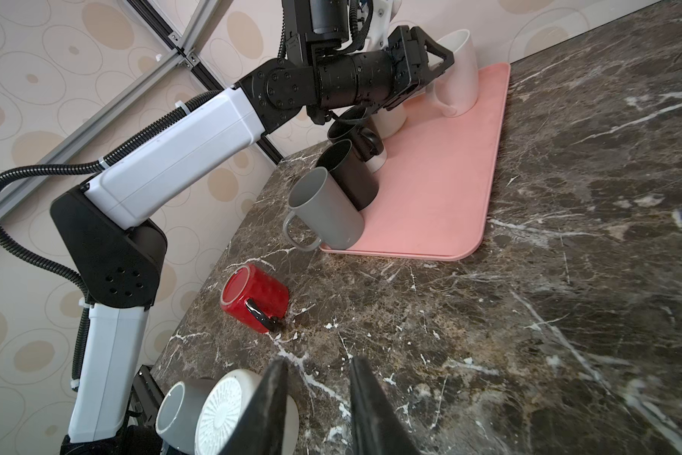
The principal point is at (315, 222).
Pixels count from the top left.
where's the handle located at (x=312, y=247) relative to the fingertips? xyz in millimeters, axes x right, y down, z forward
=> (-10, -15, 338)
